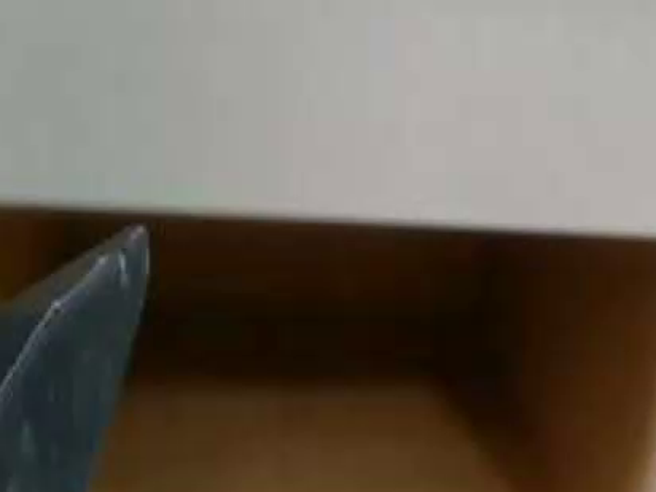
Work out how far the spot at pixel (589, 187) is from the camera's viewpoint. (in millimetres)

386 millimeters or so.

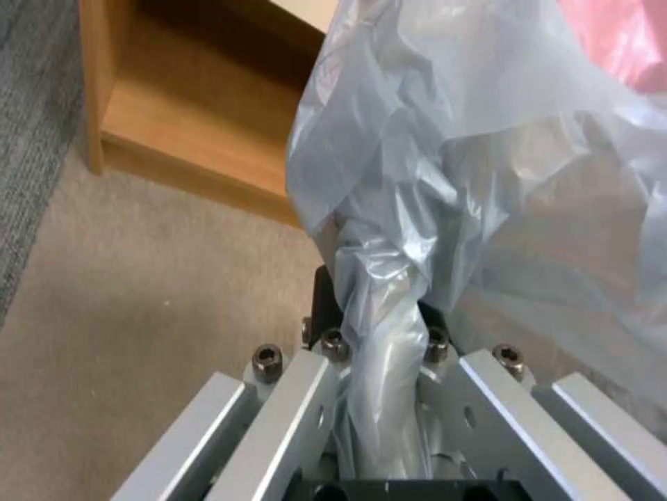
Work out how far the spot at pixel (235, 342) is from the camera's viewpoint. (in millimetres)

474 millimeters or so.

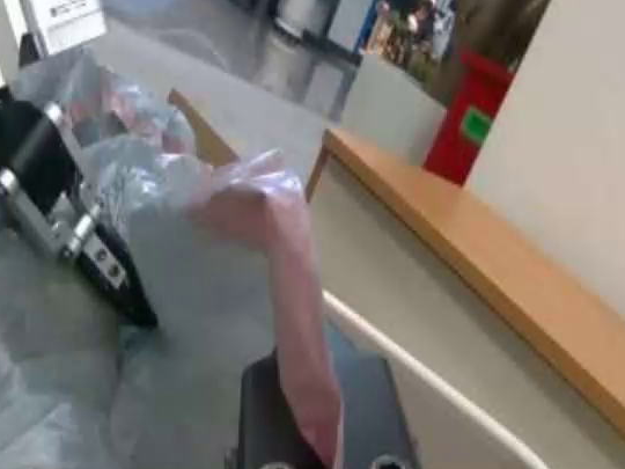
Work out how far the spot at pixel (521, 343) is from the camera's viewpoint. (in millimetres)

448 millimeters or so.

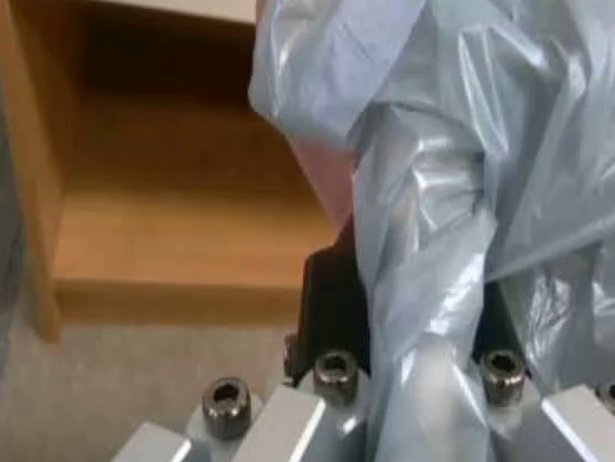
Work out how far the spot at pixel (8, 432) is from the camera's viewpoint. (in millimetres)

464 millimeters or so.

